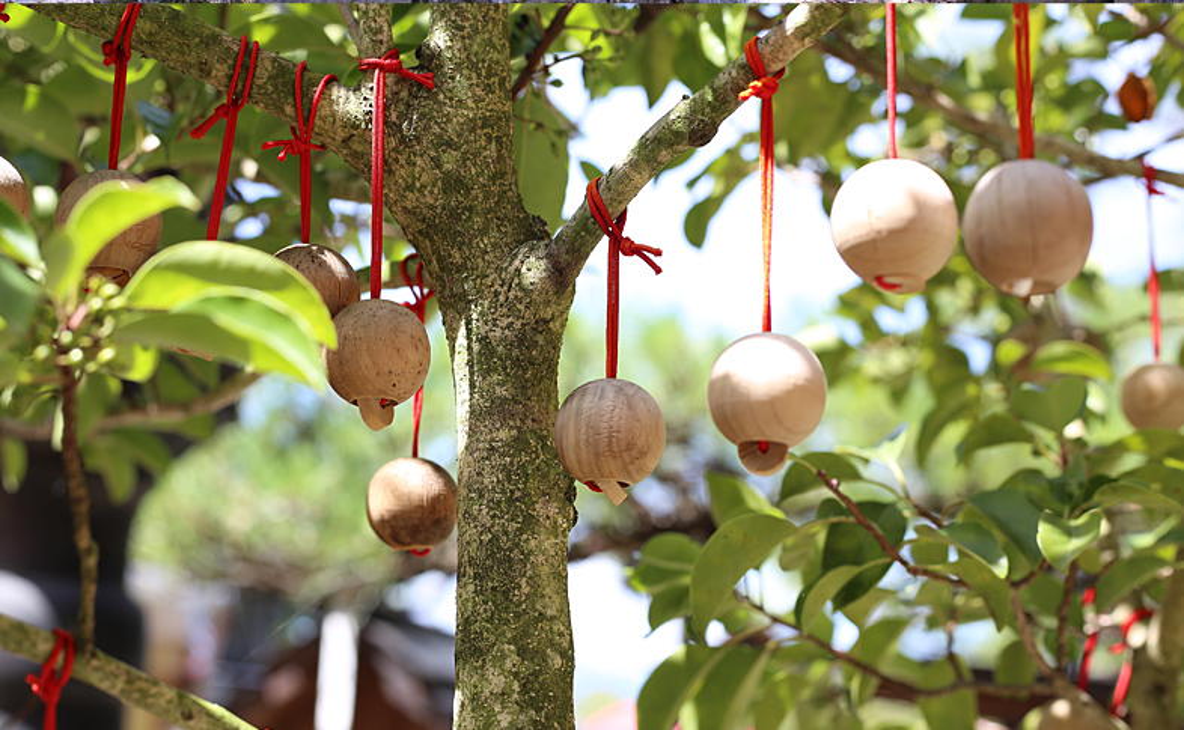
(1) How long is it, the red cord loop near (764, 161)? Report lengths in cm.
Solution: 10.9
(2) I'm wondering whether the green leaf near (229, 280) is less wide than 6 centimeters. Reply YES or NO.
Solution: YES
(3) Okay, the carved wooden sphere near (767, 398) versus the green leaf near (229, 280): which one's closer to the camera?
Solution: green leaf
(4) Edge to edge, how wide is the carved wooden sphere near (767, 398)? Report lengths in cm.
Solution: 4.4
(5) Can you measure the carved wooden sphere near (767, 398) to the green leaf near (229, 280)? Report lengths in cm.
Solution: 19.5
